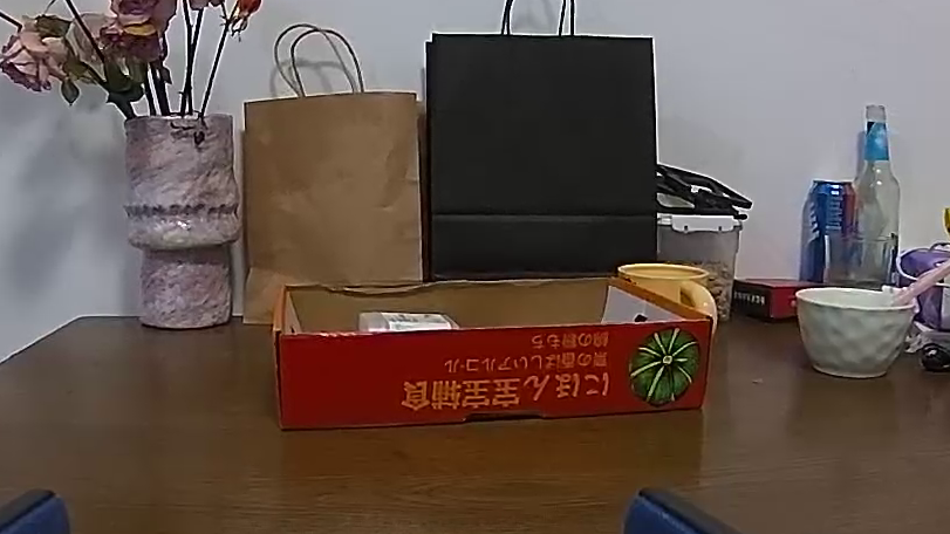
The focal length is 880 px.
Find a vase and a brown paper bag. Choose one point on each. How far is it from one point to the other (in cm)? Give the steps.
Vase: pixel (180, 163), depth ≈ 94.1 cm
Brown paper bag: pixel (330, 169), depth ≈ 99.6 cm
Gap across the image ≈ 16.3 cm
Depth gap = 99.6 - 94.1 = 5.5 cm
Distance = sqrt(gap across the image^2 + depth gap^2) = sqrt(16.3^2 + 5.5^2) = 17.2 cm
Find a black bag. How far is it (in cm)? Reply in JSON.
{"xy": [539, 131], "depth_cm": 93.1}
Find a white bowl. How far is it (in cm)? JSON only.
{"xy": [852, 327], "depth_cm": 67.8}
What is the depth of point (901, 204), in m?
1.026
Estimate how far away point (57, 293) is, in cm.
110.0
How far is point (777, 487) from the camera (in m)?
0.475
